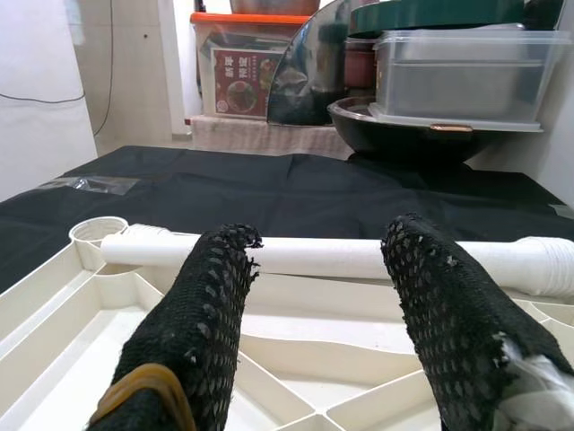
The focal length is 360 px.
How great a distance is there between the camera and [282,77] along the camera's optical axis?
958 mm

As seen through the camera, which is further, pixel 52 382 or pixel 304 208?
pixel 304 208

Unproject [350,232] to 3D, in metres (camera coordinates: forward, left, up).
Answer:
(0.436, -0.075, -0.024)

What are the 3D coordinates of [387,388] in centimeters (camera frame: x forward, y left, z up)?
(20.7, -5.7, -10.1)

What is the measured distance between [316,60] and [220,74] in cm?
26.9

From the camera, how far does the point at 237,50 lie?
97.5 cm

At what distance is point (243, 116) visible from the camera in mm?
1043

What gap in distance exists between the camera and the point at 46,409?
22.3 cm

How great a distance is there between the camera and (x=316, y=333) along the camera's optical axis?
26.7 centimetres

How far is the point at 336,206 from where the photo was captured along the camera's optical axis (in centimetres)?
50.4

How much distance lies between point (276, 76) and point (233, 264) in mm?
950

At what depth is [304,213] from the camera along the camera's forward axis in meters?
0.48

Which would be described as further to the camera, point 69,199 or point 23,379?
point 69,199

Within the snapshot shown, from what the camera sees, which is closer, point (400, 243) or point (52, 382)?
point (400, 243)

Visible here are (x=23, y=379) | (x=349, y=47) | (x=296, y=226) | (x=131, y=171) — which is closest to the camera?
(x=23, y=379)

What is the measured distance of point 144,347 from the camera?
0.194 ft

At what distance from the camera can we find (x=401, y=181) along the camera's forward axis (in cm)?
59.7

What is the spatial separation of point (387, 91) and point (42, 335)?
0.60m

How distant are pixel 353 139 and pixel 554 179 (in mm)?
340

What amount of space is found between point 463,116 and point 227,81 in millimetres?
647

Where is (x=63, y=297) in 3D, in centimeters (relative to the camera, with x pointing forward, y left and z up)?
(29.9, 18.5, -7.0)

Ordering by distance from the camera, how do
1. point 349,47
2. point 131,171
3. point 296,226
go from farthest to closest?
point 349,47 > point 131,171 > point 296,226

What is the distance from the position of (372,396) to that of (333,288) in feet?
0.34
